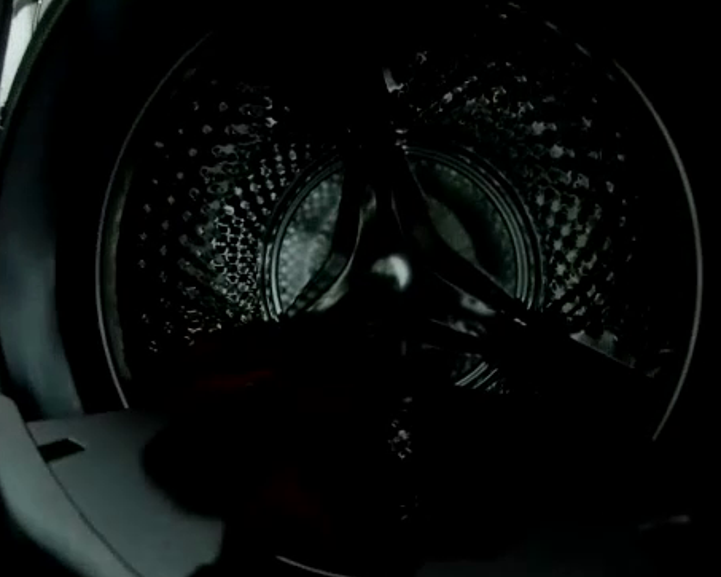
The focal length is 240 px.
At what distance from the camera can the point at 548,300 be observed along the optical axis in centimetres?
30.6

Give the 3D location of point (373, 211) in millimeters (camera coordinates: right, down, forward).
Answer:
(24, -141, 424)

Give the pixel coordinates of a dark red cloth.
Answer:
[257, 482]

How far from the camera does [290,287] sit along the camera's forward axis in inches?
18.47

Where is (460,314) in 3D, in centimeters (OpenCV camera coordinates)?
(17.2, 4.7, 40.1)

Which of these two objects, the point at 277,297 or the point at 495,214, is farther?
the point at 277,297

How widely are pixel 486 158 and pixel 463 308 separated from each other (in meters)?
0.25

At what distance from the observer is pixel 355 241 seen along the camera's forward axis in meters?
0.40

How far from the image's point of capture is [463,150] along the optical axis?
345 mm

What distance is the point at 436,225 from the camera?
394mm

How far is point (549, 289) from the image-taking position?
0.30 m

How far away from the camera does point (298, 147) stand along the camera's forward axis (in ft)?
1.21

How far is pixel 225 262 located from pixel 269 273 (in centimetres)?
10.8

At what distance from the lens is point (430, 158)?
0.38 metres

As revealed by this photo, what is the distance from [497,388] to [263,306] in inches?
17.21

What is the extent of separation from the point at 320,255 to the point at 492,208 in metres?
0.32
